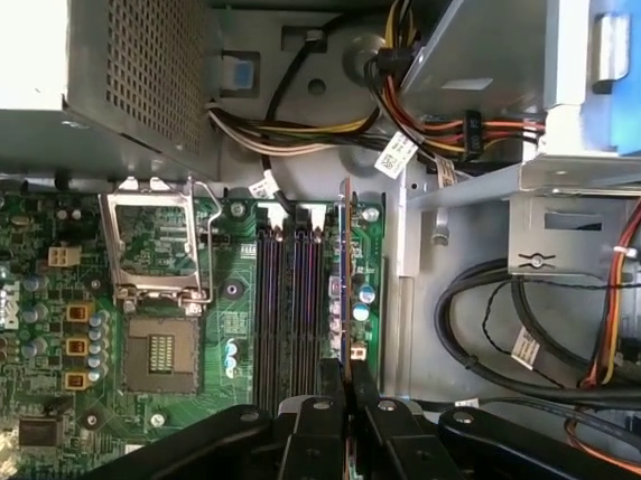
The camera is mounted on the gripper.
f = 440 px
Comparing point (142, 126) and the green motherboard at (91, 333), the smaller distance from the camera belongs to point (142, 126).
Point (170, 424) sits 9.5 inches from the camera.
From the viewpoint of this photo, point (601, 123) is 3.7 inches away.
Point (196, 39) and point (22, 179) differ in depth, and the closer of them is point (196, 39).
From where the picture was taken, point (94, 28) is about 4.2 inches away.
